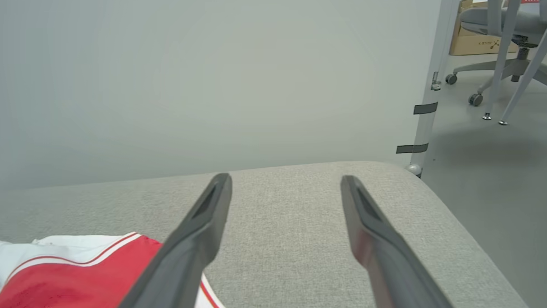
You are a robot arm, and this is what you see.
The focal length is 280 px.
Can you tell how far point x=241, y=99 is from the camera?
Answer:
approx. 56.3 cm
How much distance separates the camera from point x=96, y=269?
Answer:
approx. 26.6 cm
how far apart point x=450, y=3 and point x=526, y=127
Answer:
approx. 116.6 cm
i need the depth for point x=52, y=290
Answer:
approx. 22.1 cm
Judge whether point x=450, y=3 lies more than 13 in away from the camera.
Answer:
yes
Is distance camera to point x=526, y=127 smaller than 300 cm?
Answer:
yes
